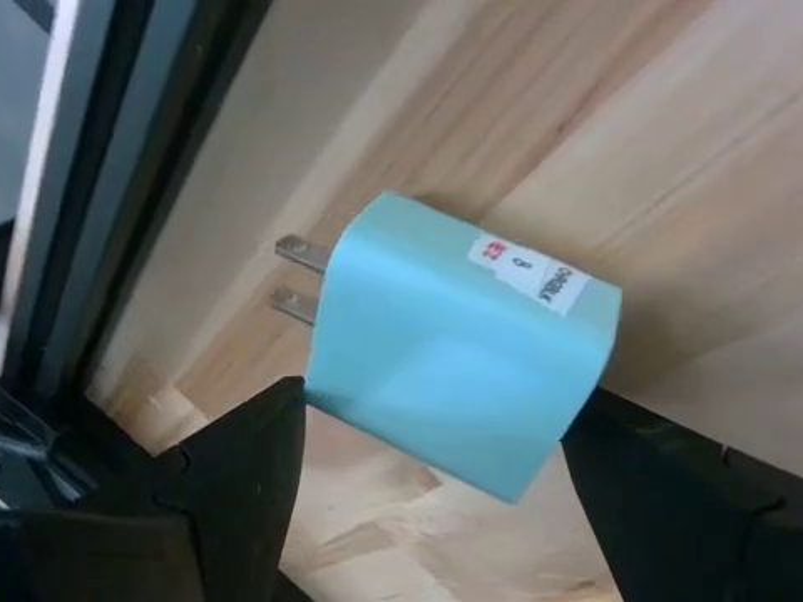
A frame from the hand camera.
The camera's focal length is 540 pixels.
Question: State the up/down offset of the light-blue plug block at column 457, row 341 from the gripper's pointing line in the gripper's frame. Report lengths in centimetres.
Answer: Shift 2.1 cm up to line up.

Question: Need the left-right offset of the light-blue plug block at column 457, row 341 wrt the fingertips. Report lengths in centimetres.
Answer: Probably 0.1 cm right.

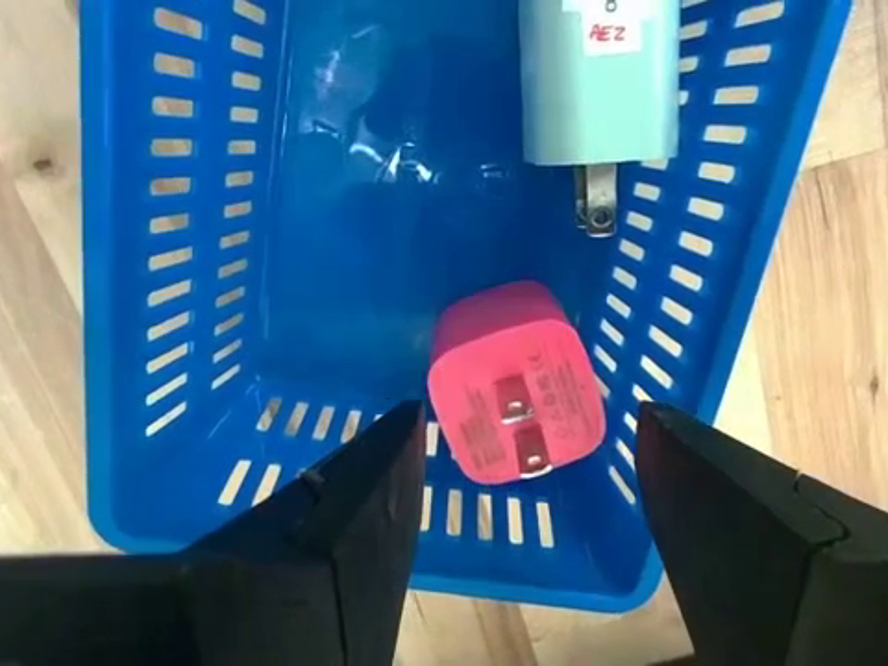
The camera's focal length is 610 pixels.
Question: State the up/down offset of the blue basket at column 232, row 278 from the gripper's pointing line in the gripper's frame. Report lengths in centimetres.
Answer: Shift 1.8 cm up to line up.

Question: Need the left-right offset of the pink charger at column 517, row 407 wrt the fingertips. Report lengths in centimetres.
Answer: Probably 0.3 cm left.

